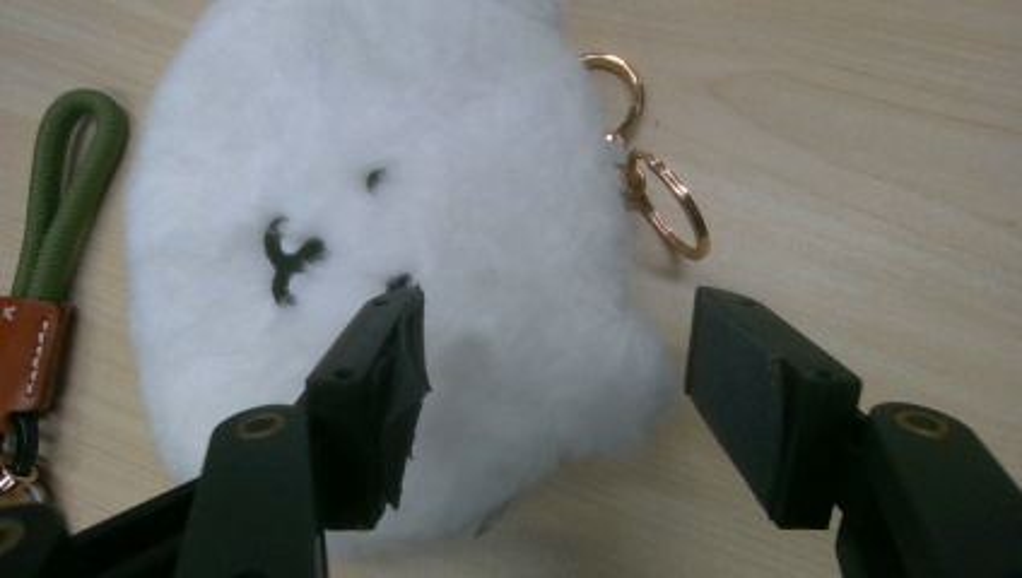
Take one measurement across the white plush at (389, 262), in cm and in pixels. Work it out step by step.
Physical size ~ 13.5 cm
Endpoints: (132, 302), (625, 226)
Apparent size = sqrt((625 - 132)**2 + (302 - 226)**2) = 499 px
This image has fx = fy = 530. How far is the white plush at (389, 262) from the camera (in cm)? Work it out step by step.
Depth = focal length * physical size / apparent size = 530 * 13.5 / 499 = 14.3 cm
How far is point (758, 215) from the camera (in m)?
0.134
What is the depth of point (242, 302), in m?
0.140
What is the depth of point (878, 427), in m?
0.063
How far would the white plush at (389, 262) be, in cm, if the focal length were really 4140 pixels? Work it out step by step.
Depth = focal length * physical size / apparent size = 4140 * 13.5 / 499 = 112.0 cm
